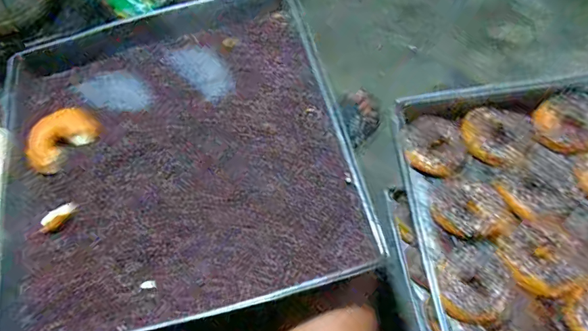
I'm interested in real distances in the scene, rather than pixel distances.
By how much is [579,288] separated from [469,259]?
5.03 inches

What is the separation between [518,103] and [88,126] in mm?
660

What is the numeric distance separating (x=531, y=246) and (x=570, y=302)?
0.08 meters

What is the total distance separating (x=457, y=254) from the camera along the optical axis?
0.58 metres

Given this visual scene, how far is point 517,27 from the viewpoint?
1212 mm

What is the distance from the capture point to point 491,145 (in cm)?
66.7

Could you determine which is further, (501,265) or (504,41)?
(504,41)

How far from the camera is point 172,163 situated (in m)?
0.59

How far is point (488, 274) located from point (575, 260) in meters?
0.11

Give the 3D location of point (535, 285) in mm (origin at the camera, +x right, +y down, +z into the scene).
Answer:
(301, 151, 553)

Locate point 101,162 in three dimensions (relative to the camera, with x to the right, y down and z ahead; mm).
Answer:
(-274, -5, 582)

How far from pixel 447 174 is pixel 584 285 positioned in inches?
8.26

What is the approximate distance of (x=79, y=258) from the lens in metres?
0.53

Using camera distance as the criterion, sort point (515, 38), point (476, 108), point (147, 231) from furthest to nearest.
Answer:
point (515, 38), point (476, 108), point (147, 231)

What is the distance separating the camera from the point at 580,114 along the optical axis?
26.61 inches

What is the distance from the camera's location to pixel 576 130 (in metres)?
0.67

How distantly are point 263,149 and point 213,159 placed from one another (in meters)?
0.07

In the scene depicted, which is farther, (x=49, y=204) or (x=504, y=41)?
(x=504, y=41)

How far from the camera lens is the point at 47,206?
1.825 ft

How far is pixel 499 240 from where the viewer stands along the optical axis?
586 mm

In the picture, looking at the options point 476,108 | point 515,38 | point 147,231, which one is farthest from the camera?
point 515,38

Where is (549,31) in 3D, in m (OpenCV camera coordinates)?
(0.688, -0.364, 1.204)

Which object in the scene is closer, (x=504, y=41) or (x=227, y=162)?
(x=227, y=162)
